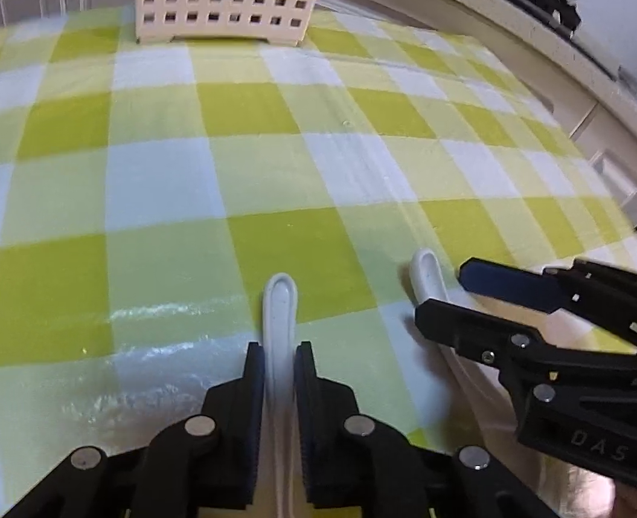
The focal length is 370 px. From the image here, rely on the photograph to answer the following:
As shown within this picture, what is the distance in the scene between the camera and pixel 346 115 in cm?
24.3

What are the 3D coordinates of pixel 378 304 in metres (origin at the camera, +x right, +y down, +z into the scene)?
(0.028, 0.021, 0.168)

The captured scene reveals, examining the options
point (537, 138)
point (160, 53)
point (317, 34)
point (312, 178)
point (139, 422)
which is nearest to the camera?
point (139, 422)

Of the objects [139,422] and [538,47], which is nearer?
[139,422]

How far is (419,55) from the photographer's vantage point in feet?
1.171

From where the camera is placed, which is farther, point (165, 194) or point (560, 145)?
point (560, 145)

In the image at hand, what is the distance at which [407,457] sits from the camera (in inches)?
2.71

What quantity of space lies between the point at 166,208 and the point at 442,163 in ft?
0.605

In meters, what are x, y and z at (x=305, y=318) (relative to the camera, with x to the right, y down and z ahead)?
(-0.005, 0.025, 0.154)

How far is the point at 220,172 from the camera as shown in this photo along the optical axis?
0.600 ft

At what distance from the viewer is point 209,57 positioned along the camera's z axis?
242mm

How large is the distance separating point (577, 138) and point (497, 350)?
629 millimetres

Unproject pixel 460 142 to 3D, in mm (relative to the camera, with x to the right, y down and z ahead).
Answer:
(115, -92, 272)

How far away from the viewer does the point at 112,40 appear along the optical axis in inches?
9.04

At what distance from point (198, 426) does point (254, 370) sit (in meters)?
0.031

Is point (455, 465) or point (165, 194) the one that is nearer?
point (455, 465)

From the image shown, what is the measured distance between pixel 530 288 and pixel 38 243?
233 mm

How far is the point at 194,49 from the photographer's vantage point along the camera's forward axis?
0.801ft

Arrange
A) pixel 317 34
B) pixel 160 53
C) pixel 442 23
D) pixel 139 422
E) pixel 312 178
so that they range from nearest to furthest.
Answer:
pixel 139 422 < pixel 312 178 < pixel 160 53 < pixel 317 34 < pixel 442 23

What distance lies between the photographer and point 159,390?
0.394ft

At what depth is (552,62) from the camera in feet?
1.467

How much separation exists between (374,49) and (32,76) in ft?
1.012

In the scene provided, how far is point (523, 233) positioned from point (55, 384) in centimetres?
28.3
